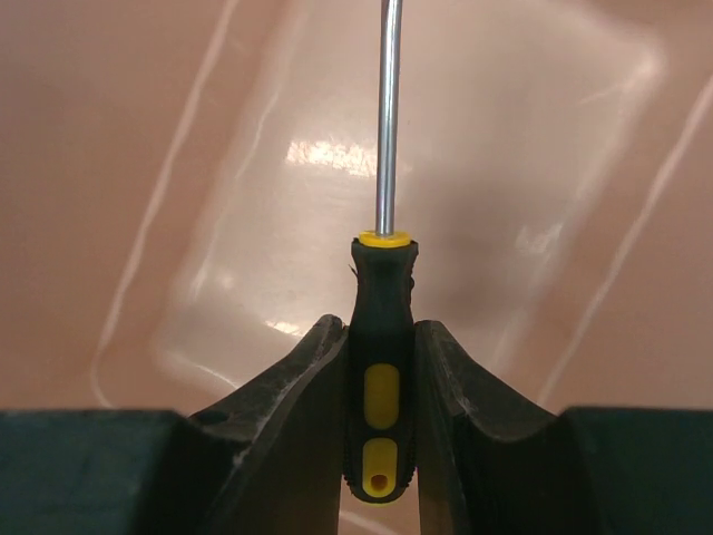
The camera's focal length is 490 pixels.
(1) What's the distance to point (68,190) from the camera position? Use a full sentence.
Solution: The distance between the lens and point (68,190) is 16.2cm.
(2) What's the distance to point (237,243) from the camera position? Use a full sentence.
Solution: The distance between the lens and point (237,243) is 24.4cm.
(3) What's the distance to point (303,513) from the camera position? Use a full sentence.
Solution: The distance between the lens and point (303,513) is 7.5cm.
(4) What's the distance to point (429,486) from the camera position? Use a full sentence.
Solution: The distance between the lens and point (429,486) is 9.9cm.
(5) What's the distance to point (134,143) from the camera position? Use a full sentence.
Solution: The distance between the lens and point (134,143) is 18.0cm.
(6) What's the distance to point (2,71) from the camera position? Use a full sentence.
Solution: The distance between the lens and point (2,71) is 12.5cm.
